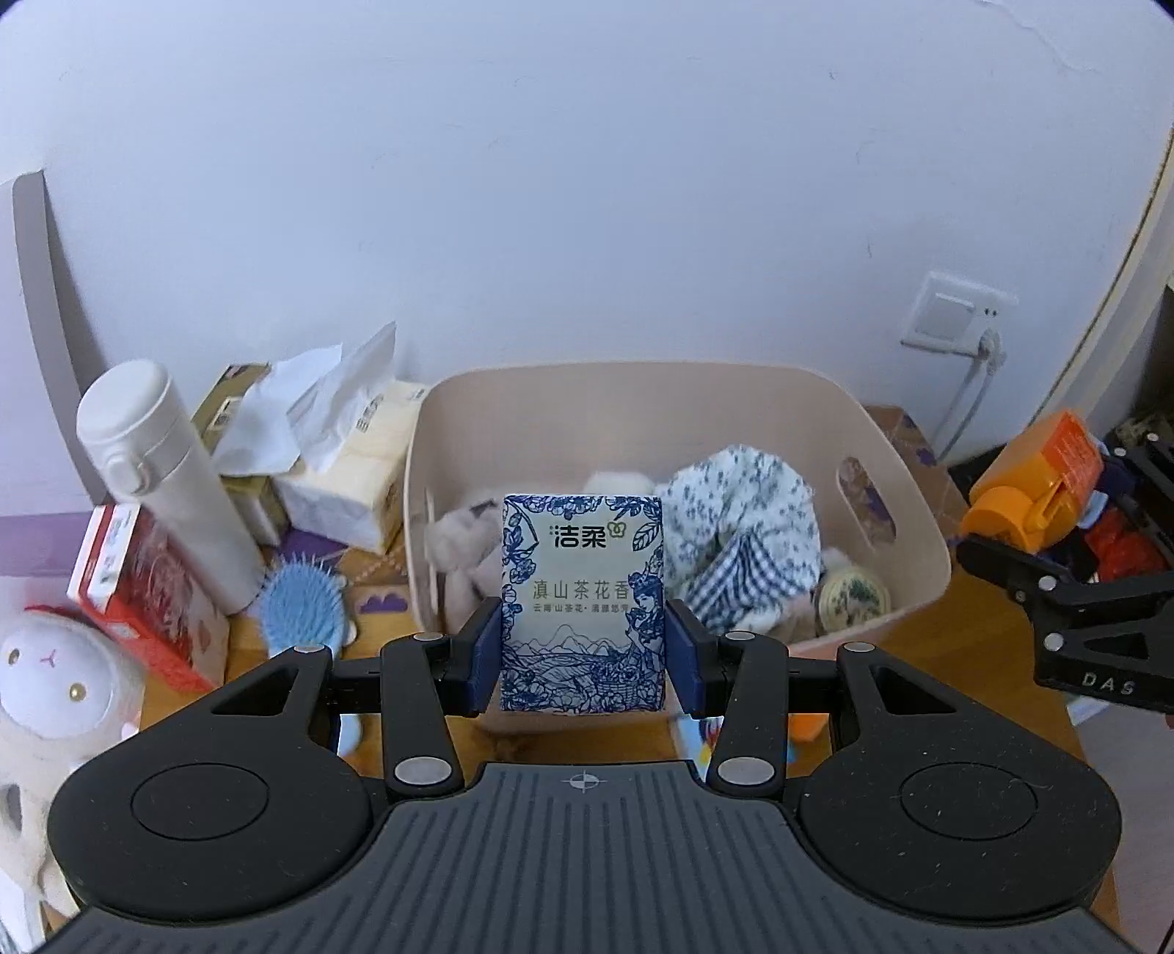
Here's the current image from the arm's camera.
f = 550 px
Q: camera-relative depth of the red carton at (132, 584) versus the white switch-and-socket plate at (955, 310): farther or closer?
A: Closer
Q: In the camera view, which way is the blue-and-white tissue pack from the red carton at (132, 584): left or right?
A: Right
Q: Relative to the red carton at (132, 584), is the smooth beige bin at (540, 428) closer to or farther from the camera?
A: Farther
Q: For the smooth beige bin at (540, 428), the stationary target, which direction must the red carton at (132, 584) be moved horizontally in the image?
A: Right
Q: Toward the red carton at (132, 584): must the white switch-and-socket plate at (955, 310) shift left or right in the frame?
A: Left
